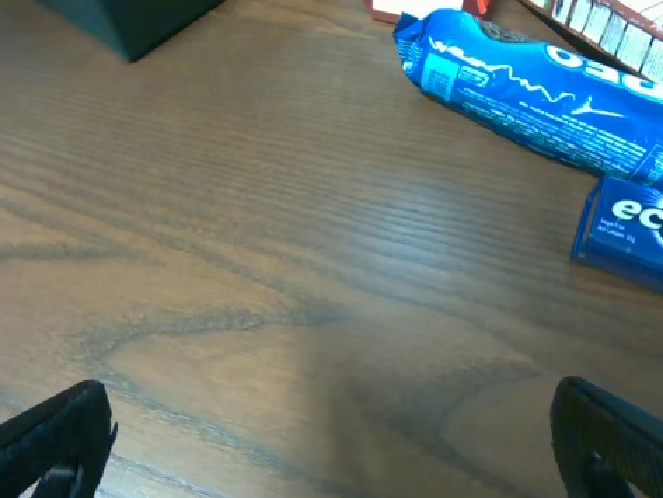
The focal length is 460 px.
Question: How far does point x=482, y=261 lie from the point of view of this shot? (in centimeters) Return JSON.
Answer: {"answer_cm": 20.5}

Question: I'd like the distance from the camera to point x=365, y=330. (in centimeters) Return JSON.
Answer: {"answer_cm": 19.2}

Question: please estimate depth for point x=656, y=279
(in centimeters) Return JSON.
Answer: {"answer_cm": 18.6}

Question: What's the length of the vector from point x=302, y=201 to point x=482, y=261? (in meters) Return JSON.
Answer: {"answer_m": 0.089}

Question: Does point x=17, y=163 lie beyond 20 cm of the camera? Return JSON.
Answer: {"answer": true}

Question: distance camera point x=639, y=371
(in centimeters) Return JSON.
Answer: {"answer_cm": 18.0}

